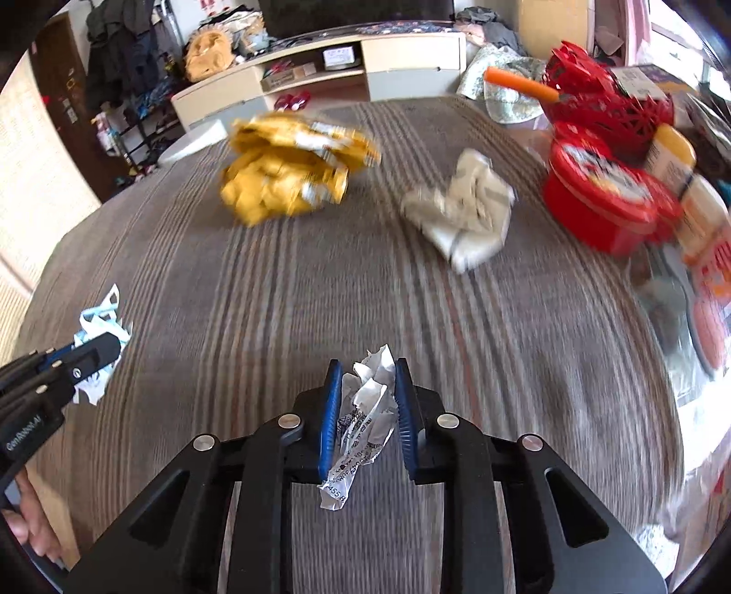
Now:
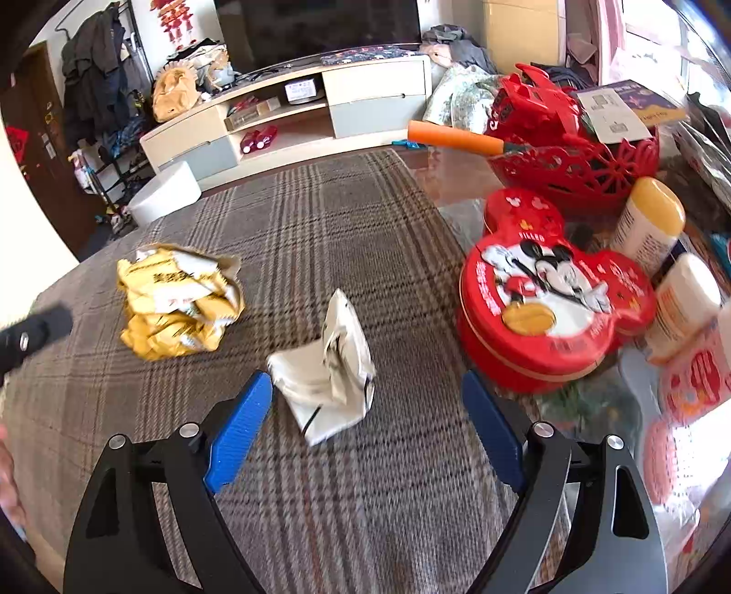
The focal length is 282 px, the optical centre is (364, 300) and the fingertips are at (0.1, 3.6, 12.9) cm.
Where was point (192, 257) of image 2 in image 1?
[317, 122]
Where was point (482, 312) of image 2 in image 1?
[574, 176]
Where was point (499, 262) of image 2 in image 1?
[575, 153]
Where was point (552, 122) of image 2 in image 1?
[594, 83]
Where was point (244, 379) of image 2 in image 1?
[369, 230]
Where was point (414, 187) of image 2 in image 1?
[487, 118]
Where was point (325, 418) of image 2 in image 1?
[467, 243]
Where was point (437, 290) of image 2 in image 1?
[526, 181]
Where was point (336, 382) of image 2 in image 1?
[482, 212]
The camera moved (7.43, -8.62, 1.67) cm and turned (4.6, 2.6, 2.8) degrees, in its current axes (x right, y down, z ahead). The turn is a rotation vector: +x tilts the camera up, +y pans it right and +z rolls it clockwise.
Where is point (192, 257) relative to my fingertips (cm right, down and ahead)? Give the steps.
In image 1: (317, 122)
Lens distortion: too large to triangulate
Estimated depth ≈ 17.2 cm
Right of the camera ≈ -12.2 cm
Down from the camera ≈ -3.0 cm
Offset = (right, down, depth) − fingertips = (-12.2, -3.0, 17.2) − (0.1, 3.6, 12.9) = (-12.3, -6.6, 4.3) cm
Would closing now pinch that exact spot? no
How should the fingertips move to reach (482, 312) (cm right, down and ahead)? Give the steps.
In image 1: (574, 176)
Lens distortion: too large to triangulate
Estimated depth ≈ 13.5 cm
Right of the camera ≈ 6.0 cm
Down from the camera ≈ 0.6 cm
Offset = (right, down, depth) − fingertips = (6.0, 0.6, 13.5) − (0.1, 3.6, 12.9) = (5.9, -3.0, 0.6) cm
Would closing now pinch that exact spot? no
